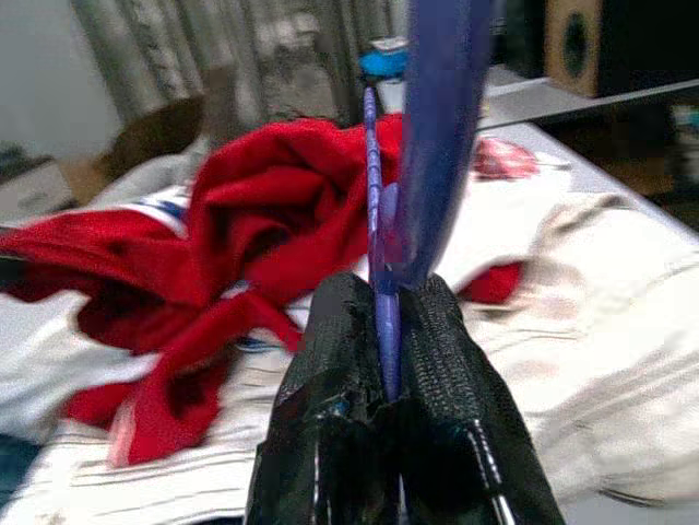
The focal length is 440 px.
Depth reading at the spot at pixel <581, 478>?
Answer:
18.5 centimetres
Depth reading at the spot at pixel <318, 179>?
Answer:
23.5 centimetres
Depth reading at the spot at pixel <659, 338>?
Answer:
18.8 centimetres
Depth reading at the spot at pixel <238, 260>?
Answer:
24.4 centimetres
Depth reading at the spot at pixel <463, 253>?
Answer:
22.3 centimetres
